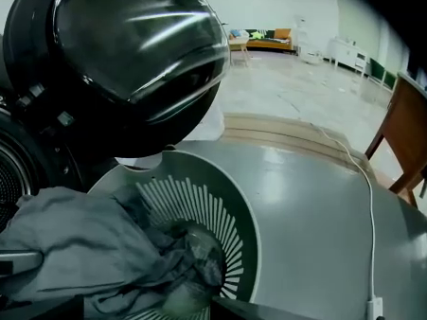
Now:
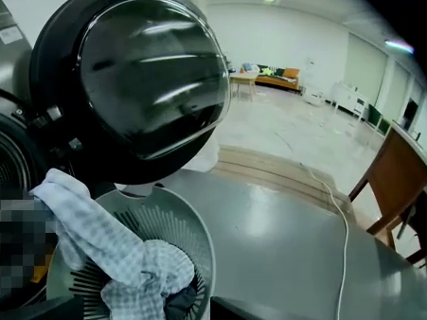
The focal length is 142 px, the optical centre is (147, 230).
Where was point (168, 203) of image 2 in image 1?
[183, 167]
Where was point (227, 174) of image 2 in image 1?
[237, 141]
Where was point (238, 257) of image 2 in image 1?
[263, 225]
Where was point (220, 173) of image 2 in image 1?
[229, 140]
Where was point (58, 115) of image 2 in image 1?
[41, 90]
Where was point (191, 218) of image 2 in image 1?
[215, 180]
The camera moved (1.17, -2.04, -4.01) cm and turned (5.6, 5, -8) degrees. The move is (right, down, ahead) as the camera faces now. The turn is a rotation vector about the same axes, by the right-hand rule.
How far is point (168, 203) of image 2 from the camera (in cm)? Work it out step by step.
Match in image 1: (183, 167)
Lens distortion: small
Without the rotation = (183, 167) rotated by (-5.6, -5, 8) degrees = (176, 188)
Shift in y = 188 - 203 = -15 px
Pixels from centre = 188 - 230 = -42 px
Depth = (focal length × move down - pixels from centre × move ahead) / shift = (142 × (-2.04) - (-42) × (-4.01)) / (-15) = (-289.68 - 168.42) / (-15) = -458.1 / (-15) = 30.5 cm
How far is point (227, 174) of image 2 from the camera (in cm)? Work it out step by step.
Match in image 1: (237, 141)
Lens distortion: too large to triangulate
Depth by eye ≈ 73.7 cm
